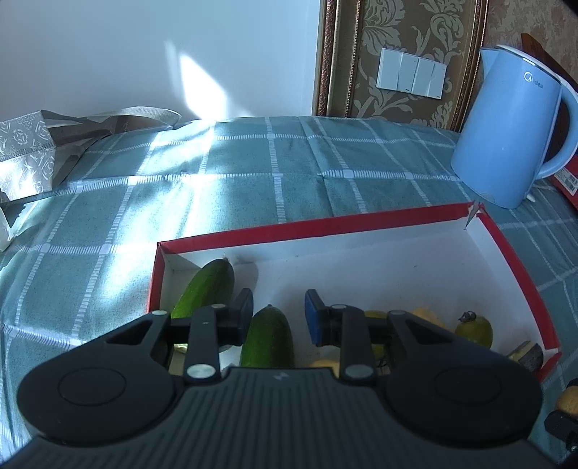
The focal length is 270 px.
What's the camera depth reading for point (147, 114) (centimetres)? Approx. 36.0 centimeters
Between the red-rimmed white tray @ (325, 224) and point (201, 163), which is nearer the lens? The red-rimmed white tray @ (325, 224)
Measure the red-rimmed white tray @ (325, 224) to point (324, 192), straight line. (in centimetres) Approx. 8.9 centimeters
I'd like the distance from the camera to point (426, 120). (in centimetres) Approx. 54.1 centimeters
distance point (201, 163) and point (395, 254)
(in centimetres) Approx. 25.3 centimeters
From where this photo was taken, how far away is point (369, 275) (centimetres)? Approx. 21.3 centimeters
camera to point (296, 330) distance pls
(in centimetres) Approx. 18.0 centimeters
Which is closer: point (395, 254), point (324, 192)? Point (395, 254)
